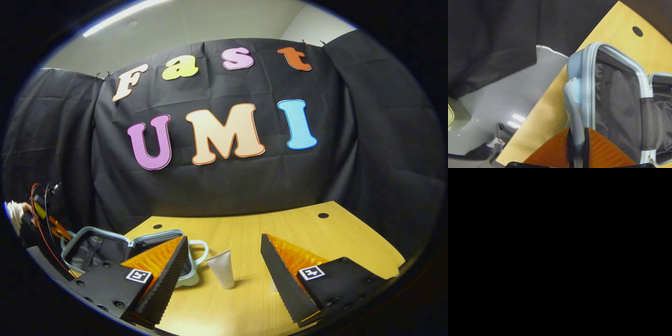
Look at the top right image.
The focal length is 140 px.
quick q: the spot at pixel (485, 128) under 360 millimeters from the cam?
nope
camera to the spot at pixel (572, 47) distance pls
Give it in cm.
The spot at pixel (572, 47) sits about 98.2 centimeters away.
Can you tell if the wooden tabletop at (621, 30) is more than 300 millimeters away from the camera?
yep
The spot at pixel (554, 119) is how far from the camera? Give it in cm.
The depth is 28.8 centimeters.
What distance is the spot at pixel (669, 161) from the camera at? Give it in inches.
It's roughly 9.2 inches from the lens.
